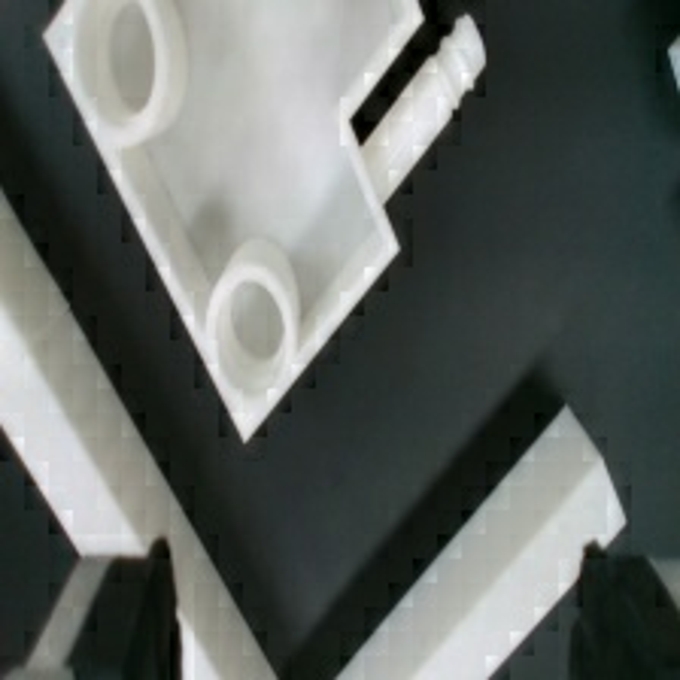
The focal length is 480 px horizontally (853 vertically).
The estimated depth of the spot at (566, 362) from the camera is 21 cm.
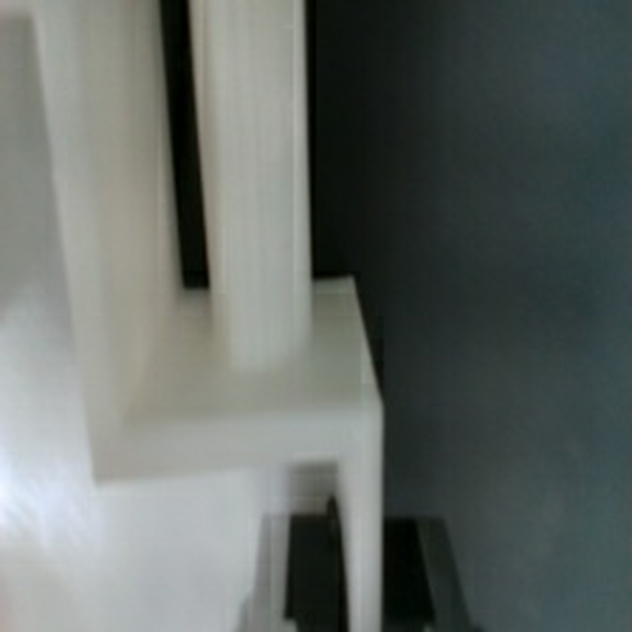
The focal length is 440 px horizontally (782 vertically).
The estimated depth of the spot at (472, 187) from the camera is 10 cm.
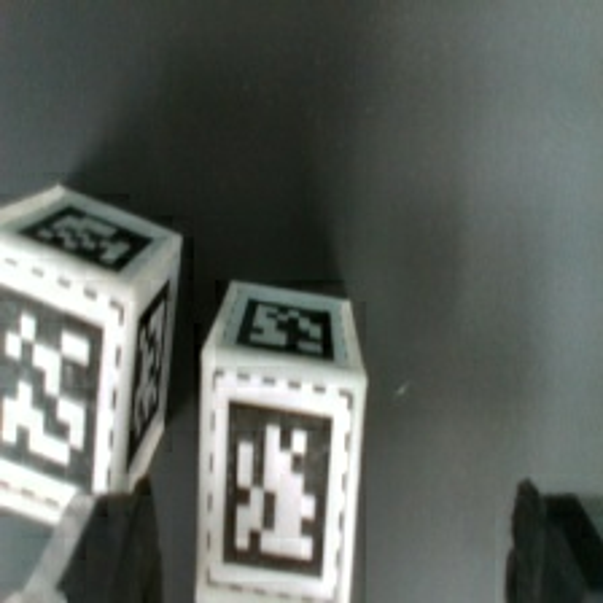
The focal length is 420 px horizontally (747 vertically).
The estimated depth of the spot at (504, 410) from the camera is 11 cm.
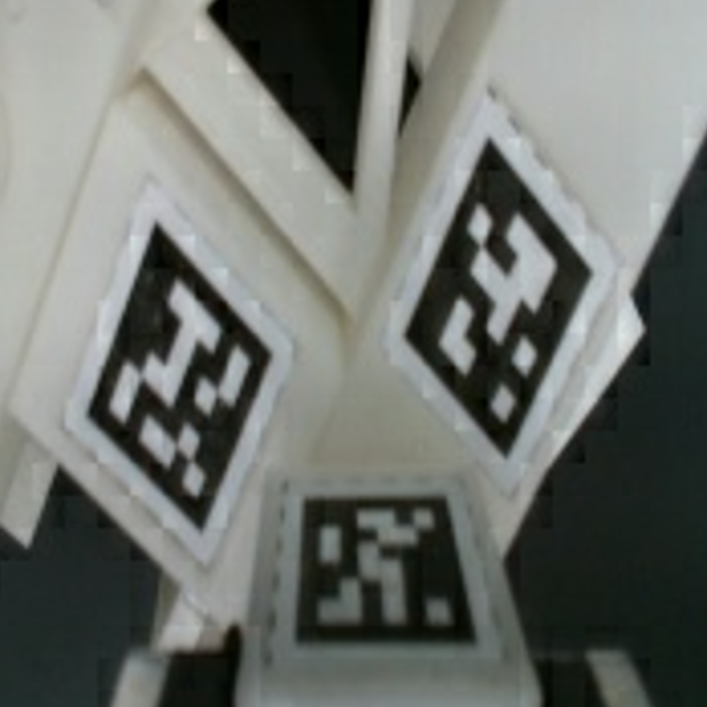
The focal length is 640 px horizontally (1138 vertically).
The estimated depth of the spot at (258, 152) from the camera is 10 cm.
